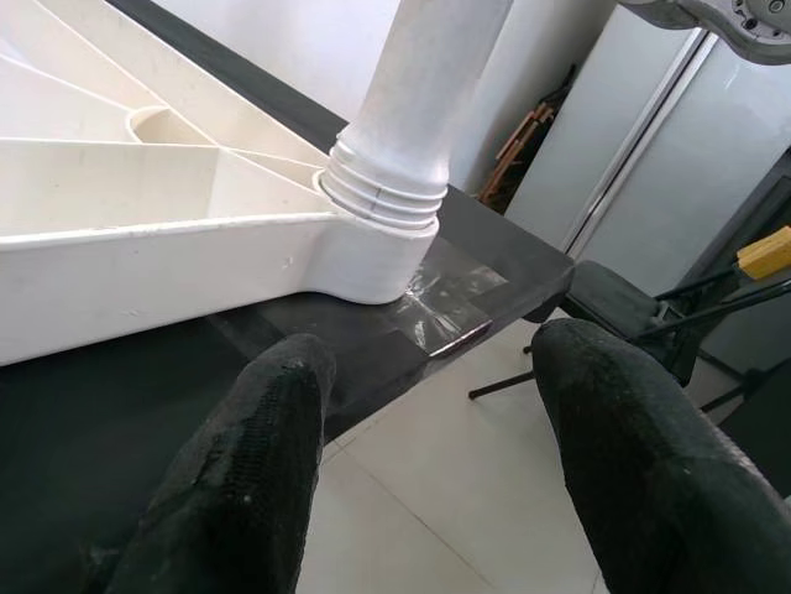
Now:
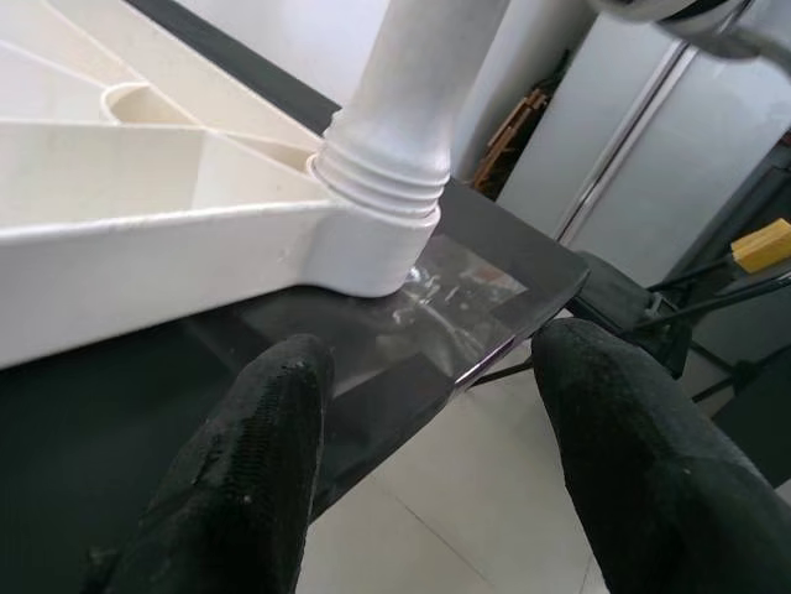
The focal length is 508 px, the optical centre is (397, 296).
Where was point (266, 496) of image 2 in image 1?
on the gripper
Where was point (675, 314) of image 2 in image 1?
[680, 322]
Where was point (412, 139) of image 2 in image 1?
[409, 156]
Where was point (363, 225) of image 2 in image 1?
[366, 234]
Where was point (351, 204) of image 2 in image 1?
[353, 216]
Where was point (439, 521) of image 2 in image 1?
[447, 528]
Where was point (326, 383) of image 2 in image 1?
on the gripper
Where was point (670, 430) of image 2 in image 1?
on the gripper
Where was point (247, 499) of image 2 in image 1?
on the gripper
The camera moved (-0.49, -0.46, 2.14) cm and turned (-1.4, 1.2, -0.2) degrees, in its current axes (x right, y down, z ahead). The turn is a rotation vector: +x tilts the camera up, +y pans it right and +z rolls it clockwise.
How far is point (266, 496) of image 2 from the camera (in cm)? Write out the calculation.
Same point in image 1: it moves with the camera, so can't triangulate
Estimated depth ~ 6.2 cm
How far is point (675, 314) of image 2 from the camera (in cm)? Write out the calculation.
Same point in image 1: (680, 322)
Lens distortion: small
Without the rotation = (680, 322) rotated by (1.4, -1.2, 0.2) degrees = (666, 310)
Shift in x = 666 - 675 = -9 px, too small to triangulate
Estimated depth ~ 103.6 cm
